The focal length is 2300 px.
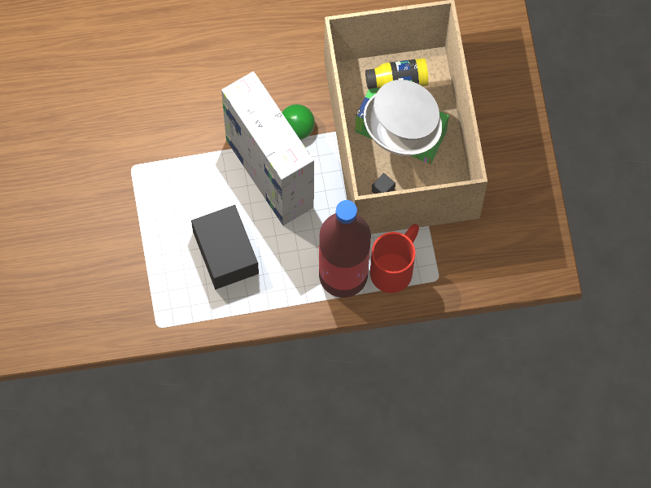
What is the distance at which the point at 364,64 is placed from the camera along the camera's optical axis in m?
3.67

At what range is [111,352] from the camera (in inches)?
138.44

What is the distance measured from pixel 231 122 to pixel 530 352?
95.6cm

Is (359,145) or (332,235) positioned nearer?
(332,235)

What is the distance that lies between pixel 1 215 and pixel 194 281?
1.057 feet

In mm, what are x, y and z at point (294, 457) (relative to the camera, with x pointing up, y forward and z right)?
(-385, 4141, -55)

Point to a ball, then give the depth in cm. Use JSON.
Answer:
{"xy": [299, 119], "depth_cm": 357.9}

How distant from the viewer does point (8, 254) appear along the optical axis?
356.5 centimetres

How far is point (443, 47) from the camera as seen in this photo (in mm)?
3677

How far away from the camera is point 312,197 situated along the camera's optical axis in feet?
11.62

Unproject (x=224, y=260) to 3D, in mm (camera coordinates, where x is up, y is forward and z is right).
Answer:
(-25, 3504, -154)

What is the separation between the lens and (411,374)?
419.1cm

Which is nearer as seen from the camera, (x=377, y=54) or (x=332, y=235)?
(x=332, y=235)

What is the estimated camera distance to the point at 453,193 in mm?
3454

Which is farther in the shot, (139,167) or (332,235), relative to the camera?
(139,167)

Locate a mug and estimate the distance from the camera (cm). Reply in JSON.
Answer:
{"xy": [393, 260], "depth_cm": 356.2}

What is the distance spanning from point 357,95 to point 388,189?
180 millimetres

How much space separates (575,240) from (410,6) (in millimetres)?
902

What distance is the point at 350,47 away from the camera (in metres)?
3.62
